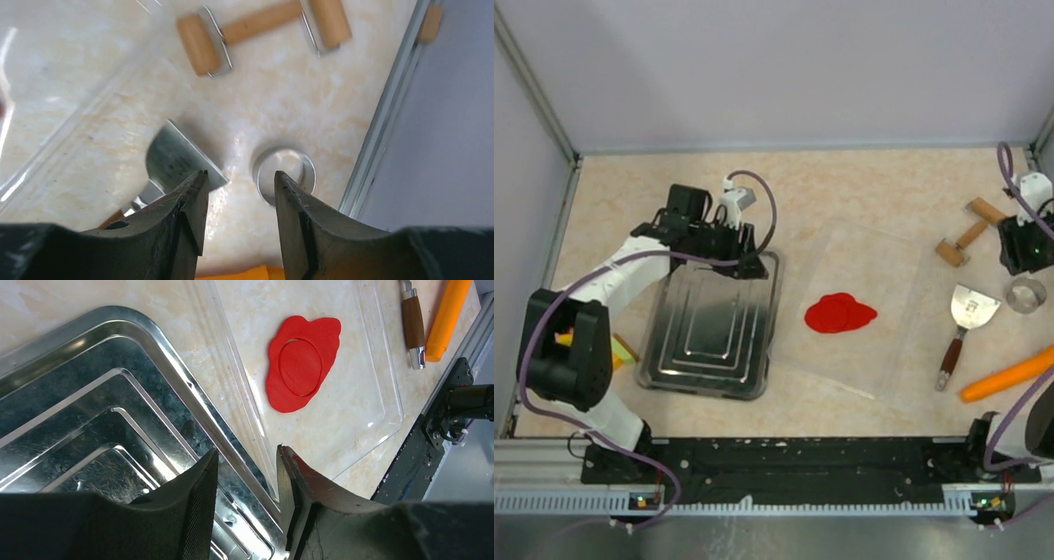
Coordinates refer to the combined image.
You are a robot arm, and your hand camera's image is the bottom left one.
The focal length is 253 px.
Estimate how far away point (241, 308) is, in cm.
26.0
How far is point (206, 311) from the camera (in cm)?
24.2
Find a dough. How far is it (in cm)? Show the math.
Location: (316, 329)
Opposite edges: (299, 410), (305, 318)
Apparent span = √((305 - 299)² + (410 - 318)²) = 92 px
Physical span ≈ 10.9 cm
Distance = focal length · physical span / apparent span = 253 · 10.9 / 92 = 30.0 cm
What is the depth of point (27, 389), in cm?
17.8
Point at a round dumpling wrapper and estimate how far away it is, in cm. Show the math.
Location: (299, 367)
Opposite edges: (289, 342), (310, 391)
Apparent span = √((310 - 289)² + (391 - 342)²) = 53 px
Physical span ≈ 6.4 cm
Distance = focal length · physical span / apparent span = 253 · 6.4 / 53 = 30.6 cm
